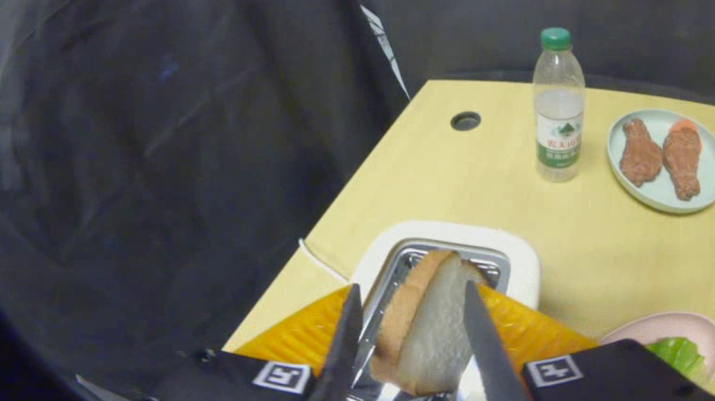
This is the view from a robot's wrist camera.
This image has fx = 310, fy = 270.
Is the toaster at <513, 258> set back farther from the camera than the orange mat at <530, 328>? True or false? True
Is the spot at pixel <217, 62> set back farther from the camera than the table at <483, 192>? True or false? True
Is the spot at pixel <379, 82> set back farther from the camera than the spot at pixel <583, 283>? True or false? True
Is the bottle at <560, 108> set back farther from the camera than the spot at pixel <428, 362>? True or false? True
Is the spot at pixel <210, 89> set back farther from the camera than the spot at pixel <585, 211>? True or false? True
camera to the spot at pixel <502, 87> distance pls Depth: 541 mm.
Find the distance between the bottle at <560, 108> and the table at <483, 192>. I'd say 173 mm.
I'm wondering how far the orange mat at <530, 328> is from the spot at pixel <502, 87>. That's roughly 599 mm.
